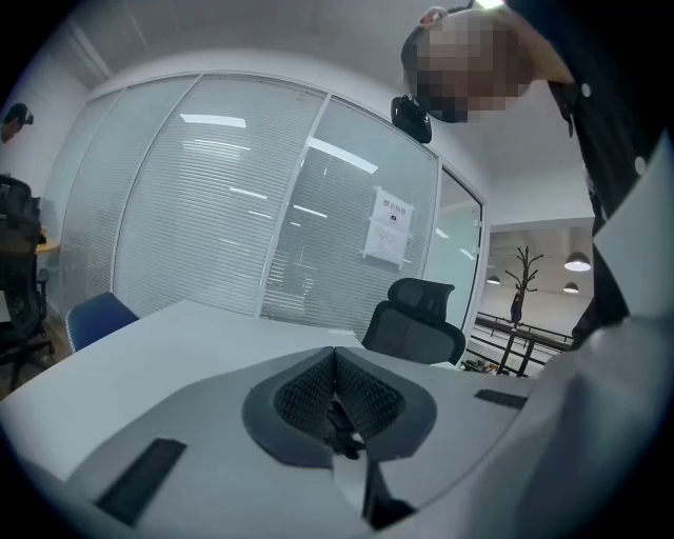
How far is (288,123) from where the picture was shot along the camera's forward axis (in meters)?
0.75

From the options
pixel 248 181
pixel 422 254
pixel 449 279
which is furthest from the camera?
pixel 449 279

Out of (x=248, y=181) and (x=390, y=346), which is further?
(x=248, y=181)

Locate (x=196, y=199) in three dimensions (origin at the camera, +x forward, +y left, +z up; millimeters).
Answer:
(666, 738, 381)

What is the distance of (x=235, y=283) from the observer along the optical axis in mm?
765

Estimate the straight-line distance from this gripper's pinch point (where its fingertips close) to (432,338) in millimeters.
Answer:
563

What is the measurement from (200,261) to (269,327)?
0.51 m

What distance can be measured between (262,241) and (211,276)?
339 mm

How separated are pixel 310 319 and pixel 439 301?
0.66m

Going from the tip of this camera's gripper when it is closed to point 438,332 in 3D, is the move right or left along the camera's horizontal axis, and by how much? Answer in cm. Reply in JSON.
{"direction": "right", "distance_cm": 37.2}

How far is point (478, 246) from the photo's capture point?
138.6 cm

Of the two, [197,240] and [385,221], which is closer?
[197,240]

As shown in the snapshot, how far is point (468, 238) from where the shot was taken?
1312mm

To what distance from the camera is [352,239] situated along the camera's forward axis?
0.92 metres

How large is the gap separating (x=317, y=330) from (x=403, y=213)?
3.081 ft

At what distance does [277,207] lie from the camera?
79.4 centimetres

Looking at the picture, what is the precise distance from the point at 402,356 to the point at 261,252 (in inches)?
32.75

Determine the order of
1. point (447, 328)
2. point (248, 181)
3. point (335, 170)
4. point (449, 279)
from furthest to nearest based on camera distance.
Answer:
point (449, 279)
point (335, 170)
point (248, 181)
point (447, 328)

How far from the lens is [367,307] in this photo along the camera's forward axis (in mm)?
979

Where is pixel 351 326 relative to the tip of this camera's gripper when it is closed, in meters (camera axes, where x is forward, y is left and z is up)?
(0.848, -0.110, -0.307)

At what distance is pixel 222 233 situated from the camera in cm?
72.8

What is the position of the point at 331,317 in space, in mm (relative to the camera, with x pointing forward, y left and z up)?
(918, 7, -285)

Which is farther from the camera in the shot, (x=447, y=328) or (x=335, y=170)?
(x=335, y=170)

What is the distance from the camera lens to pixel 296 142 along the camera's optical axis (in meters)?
0.78

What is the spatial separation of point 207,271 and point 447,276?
1.76 metres

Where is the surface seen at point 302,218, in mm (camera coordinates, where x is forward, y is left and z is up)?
(833, 161, 278)

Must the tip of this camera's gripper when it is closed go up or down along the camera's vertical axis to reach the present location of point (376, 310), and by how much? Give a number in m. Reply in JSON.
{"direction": "down", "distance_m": 0.167}
